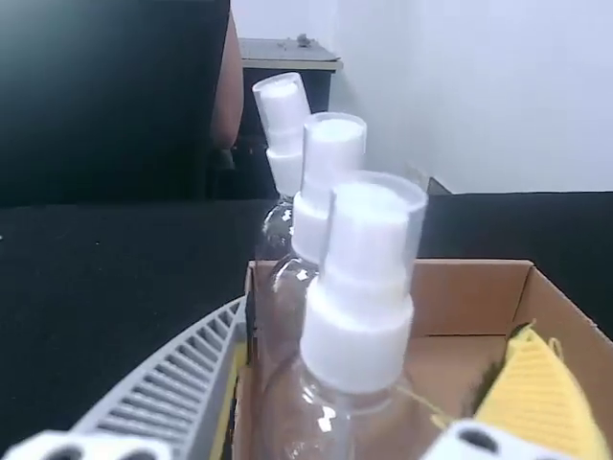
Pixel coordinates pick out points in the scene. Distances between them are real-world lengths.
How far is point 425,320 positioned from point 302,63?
1541 mm

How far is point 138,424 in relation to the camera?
0.261ft

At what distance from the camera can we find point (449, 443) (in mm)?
72

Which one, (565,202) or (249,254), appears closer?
(249,254)

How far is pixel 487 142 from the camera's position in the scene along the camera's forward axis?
1.110 meters

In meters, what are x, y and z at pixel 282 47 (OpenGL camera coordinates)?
(-0.054, 0.728, -1.797)

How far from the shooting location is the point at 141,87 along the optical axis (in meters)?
0.519

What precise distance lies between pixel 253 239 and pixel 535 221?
26.4cm

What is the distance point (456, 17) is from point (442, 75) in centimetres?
15.6

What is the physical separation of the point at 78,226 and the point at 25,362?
5.93 inches

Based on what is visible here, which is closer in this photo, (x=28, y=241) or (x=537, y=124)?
(x=28, y=241)

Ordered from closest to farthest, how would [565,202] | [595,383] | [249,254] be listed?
[595,383] < [249,254] < [565,202]

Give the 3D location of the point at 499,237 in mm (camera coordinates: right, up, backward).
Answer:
(177, -11, -378)

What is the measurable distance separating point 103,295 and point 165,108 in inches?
12.96

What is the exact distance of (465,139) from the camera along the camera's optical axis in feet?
3.935

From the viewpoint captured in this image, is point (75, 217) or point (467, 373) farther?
point (75, 217)

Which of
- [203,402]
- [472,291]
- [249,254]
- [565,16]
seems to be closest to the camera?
[203,402]

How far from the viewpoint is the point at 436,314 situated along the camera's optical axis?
252mm

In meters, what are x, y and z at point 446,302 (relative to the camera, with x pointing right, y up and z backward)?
(0.086, -0.044, -0.248)

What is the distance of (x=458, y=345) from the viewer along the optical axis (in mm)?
255

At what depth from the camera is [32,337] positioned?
0.246 m

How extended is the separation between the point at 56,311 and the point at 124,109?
32.8 centimetres

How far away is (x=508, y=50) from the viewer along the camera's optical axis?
3.318 ft
